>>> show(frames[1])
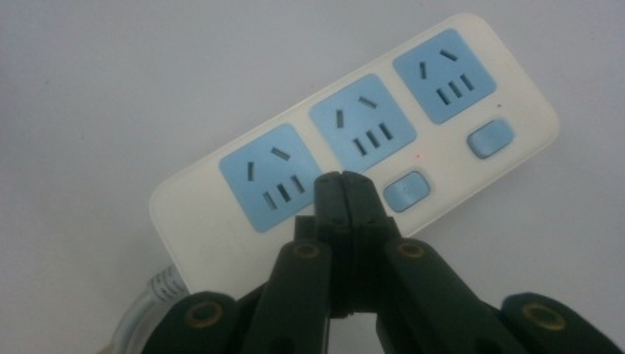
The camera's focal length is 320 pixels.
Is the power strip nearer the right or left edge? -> Right
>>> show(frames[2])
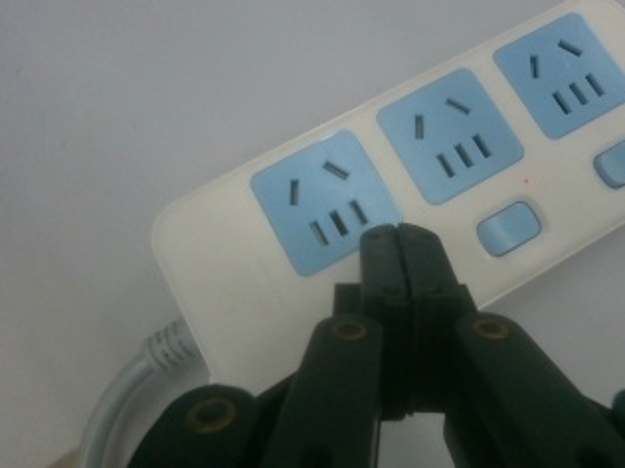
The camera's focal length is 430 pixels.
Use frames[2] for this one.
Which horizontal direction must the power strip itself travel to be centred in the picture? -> Left
